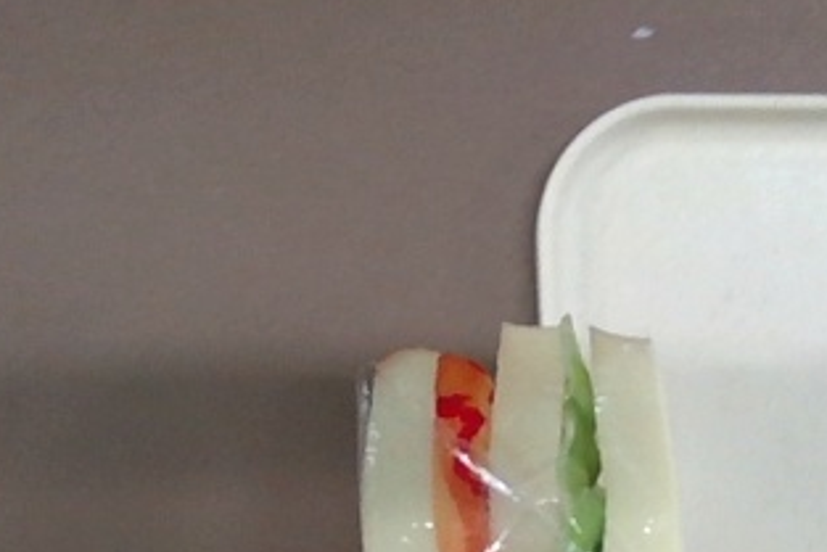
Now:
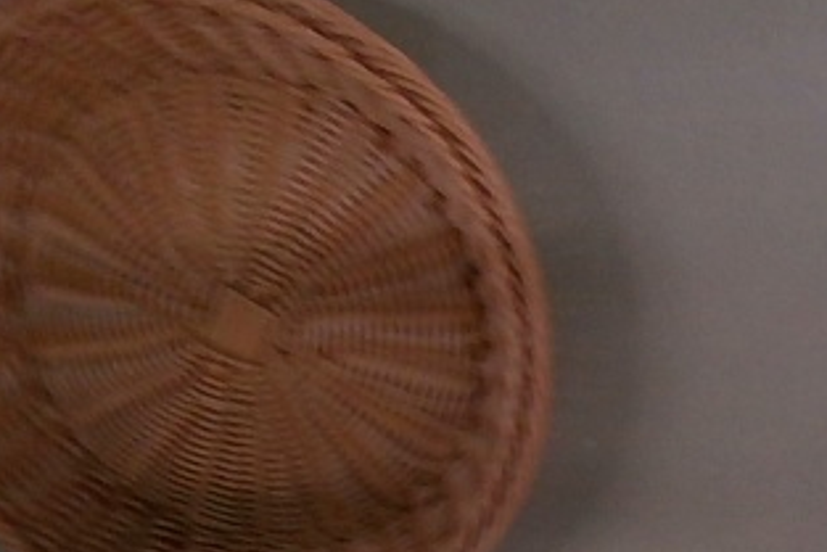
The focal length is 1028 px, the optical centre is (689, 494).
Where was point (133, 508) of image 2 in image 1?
out of view
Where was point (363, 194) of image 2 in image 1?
out of view
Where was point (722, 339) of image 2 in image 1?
out of view
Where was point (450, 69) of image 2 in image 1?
out of view
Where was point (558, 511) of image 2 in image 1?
out of view
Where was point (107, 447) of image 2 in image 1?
out of view
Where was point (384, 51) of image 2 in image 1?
out of view
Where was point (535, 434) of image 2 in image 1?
out of view
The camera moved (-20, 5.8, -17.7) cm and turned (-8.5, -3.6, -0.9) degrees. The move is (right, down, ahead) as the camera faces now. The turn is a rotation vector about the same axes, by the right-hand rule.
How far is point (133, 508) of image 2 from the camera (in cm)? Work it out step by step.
Match in image 1: out of view, so can't triangulate
Depth ≈ 49.3 cm
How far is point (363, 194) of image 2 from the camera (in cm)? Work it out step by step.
Match in image 1: out of view, so can't triangulate
Depth ≈ 43.7 cm
